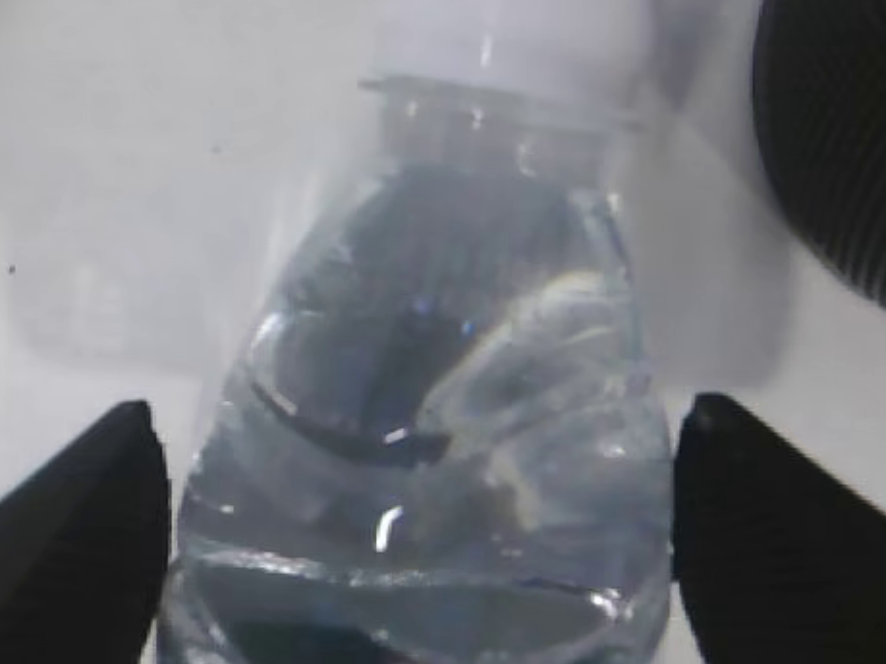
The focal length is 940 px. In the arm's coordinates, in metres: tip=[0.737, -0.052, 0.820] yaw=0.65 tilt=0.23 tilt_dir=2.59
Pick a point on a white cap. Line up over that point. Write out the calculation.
White cap: pixel (502, 6)
Where the gripper would land: (425, 353)
Error right in the image ≈ 0.011 m
Error up in the image ≈ 0.053 m
Image right, in the arm's axes = (cos(yaw), sin(yaw)) = (cos(0.65), sin(0.65)) = (0.796, 0.605)
Image up, in the arm's axes = (-sin(yaw), cos(yaw)) = (-0.605, 0.796)
Move = error right × image right + error up × image up = 0.011 × (0.796, 0.605) + 0.053 × (-0.605, 0.796) = (-0.023, 0.049) m
New position = tip + move = (0.737, -0.052) + (-0.023, 0.049) = (0.714, -0.003) m
Distance to move = √((-0.023)² + 0.049²) = 0.054 m
Lined up before moving (within 0.02 m)? 0.054 ≥ 0.02, so no
